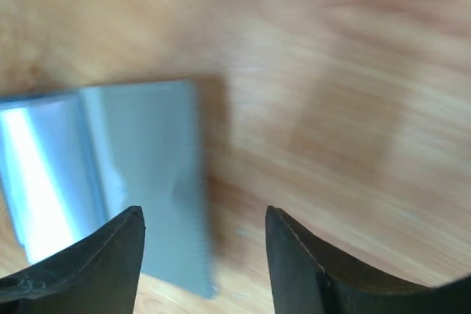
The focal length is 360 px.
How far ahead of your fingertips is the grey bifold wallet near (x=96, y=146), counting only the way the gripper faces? About 49 mm along the axis.
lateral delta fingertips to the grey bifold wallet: 50 mm to the left to line up with the grey bifold wallet.
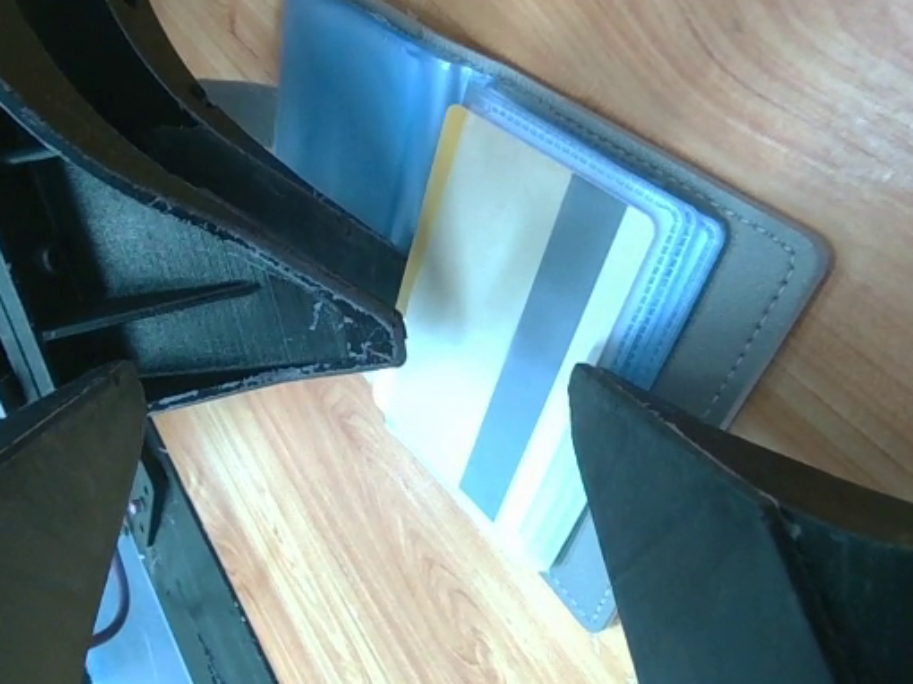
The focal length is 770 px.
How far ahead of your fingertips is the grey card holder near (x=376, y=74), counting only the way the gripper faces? About 80 mm along the axis.
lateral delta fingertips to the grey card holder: 8 mm to the right to line up with the grey card holder.
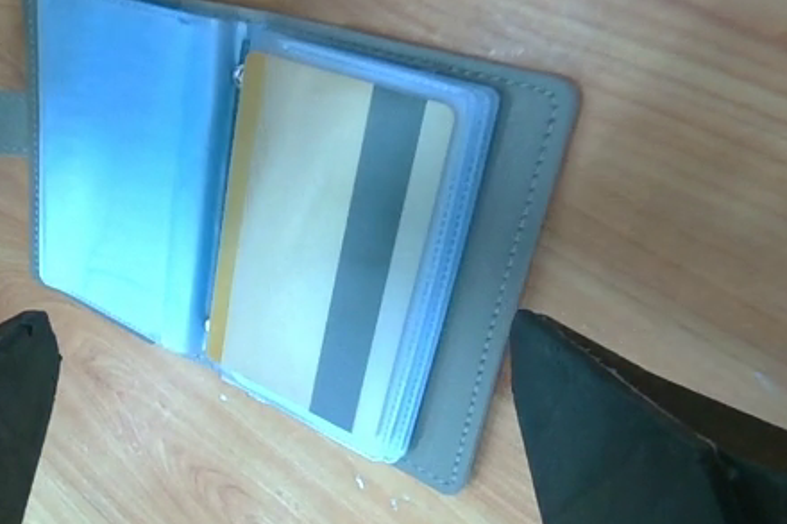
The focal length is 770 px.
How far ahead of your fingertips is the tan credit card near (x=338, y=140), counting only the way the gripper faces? About 48 mm along the axis.
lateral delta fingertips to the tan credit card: 19 mm to the right to line up with the tan credit card.
